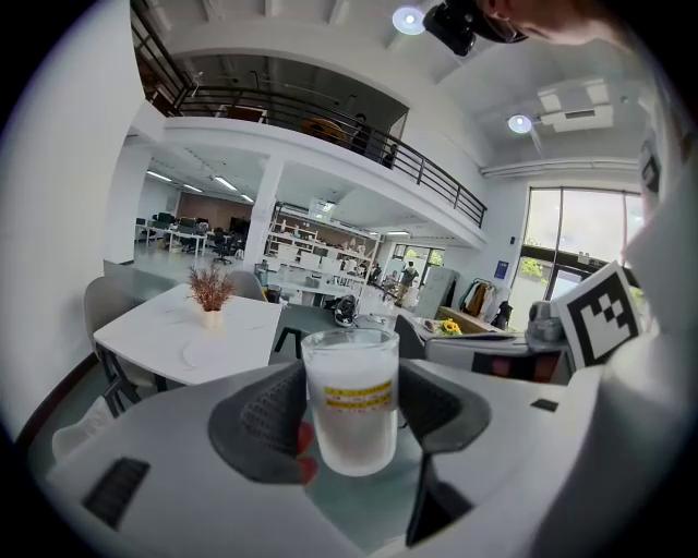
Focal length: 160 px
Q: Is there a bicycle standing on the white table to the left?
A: No, there isn't a bicycle on that table.
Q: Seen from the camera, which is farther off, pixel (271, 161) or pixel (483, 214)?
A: Pixel (483, 214)
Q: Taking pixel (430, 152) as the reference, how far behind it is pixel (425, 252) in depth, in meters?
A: 2.41 metres
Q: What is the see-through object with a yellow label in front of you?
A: It's a cup held between the gripper's fingers.
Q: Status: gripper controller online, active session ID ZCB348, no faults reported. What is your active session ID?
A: My active session ID is ZCB348.
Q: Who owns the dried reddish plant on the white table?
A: I can't tell from the photo who owns the plant.
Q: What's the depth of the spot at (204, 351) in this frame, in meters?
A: 0.43 metres
